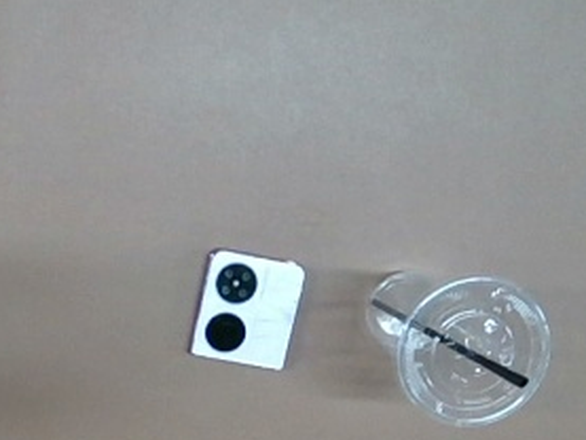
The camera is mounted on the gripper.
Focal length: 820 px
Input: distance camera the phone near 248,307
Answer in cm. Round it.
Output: 64
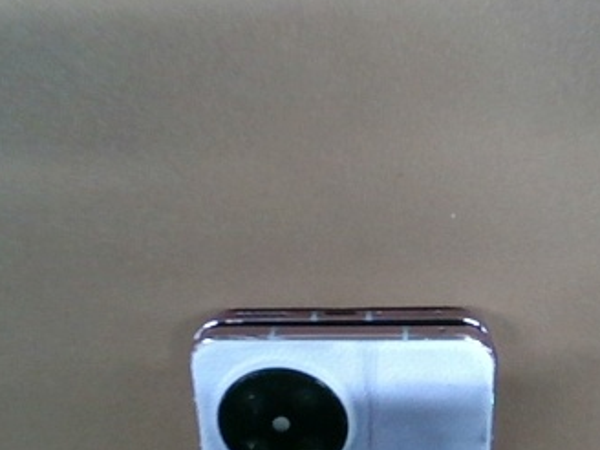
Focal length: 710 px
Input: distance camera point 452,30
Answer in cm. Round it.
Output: 15
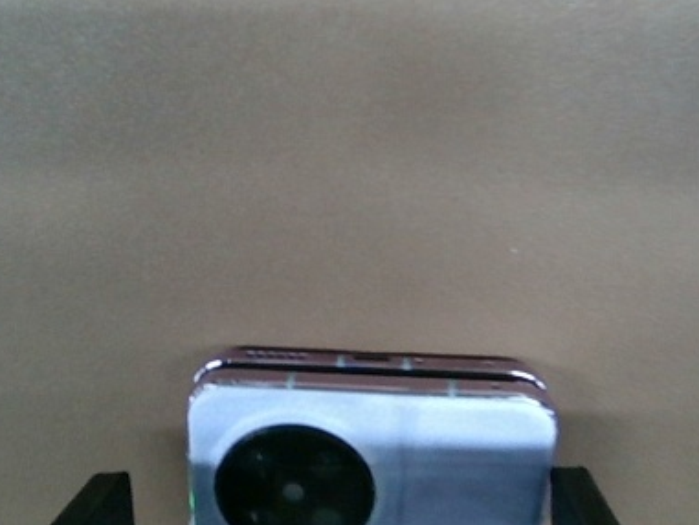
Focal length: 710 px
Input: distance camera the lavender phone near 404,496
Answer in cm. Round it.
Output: 14
